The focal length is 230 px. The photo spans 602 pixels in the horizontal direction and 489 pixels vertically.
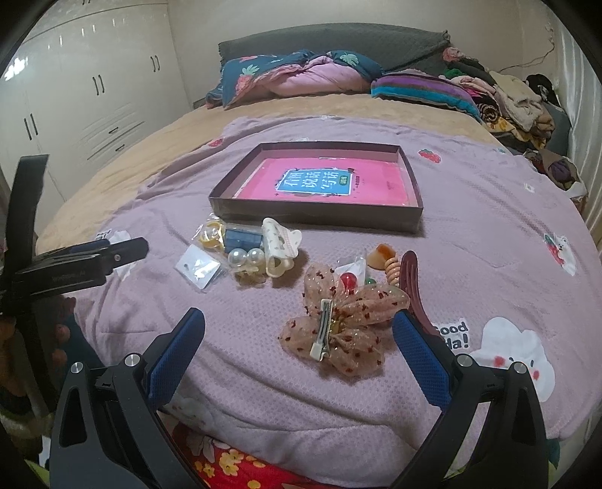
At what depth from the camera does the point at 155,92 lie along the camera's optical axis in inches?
69.16

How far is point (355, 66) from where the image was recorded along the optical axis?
3.247 feet

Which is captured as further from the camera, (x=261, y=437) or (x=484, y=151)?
(x=484, y=151)

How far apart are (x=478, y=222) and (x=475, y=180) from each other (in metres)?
0.151

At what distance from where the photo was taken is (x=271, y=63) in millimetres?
1042

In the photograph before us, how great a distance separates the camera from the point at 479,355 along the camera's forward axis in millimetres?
153

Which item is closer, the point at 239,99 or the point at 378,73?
the point at 378,73

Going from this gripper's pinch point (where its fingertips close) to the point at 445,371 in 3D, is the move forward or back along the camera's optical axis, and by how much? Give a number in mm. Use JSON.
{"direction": "back", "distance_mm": 68}

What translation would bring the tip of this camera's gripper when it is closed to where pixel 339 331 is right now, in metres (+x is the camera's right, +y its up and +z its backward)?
(0.029, -0.027, -0.035)

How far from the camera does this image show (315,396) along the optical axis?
162mm

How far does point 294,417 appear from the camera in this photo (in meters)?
0.162

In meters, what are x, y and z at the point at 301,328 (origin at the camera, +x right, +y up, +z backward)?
(0.002, -0.065, -0.178)

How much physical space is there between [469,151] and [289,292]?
598 millimetres

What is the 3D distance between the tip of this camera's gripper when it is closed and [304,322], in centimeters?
5.7

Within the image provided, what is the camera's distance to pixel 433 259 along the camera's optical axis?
243 mm

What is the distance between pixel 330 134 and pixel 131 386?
0.625 m

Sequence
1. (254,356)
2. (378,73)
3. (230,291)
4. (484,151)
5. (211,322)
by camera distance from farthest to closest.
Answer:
(378,73) → (484,151) → (230,291) → (211,322) → (254,356)

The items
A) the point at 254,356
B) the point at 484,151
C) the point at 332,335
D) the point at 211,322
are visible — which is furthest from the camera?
the point at 484,151

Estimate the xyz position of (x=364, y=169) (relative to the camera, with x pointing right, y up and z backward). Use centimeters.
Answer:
(12.4, 14.8, -41.2)

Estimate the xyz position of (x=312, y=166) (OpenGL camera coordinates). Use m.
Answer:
(0.027, 0.160, -0.438)

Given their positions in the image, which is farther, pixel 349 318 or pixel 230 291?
pixel 230 291

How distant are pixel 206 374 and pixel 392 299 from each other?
18.2 cm

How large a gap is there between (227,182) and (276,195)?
0.299 feet

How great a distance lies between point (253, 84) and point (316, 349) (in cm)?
140.2

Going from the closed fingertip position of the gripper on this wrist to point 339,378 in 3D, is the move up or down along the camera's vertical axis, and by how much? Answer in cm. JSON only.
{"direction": "down", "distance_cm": 7.4}

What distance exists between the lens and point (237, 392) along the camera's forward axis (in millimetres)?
176

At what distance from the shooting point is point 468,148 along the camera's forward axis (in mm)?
472
